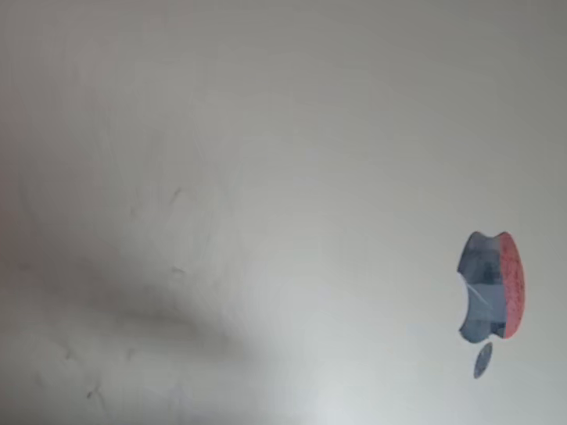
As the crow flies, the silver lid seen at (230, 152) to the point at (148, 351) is 4.2cm.
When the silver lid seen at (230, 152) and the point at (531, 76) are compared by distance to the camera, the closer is the silver lid seen at (230, 152).
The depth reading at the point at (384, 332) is 13.8cm.
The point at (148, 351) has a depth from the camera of 9.9cm.
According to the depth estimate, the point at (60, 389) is 8.8cm from the camera.
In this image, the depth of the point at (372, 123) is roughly 13.8cm.
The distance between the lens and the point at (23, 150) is 8.5cm.
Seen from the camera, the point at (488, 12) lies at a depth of 16.8cm.
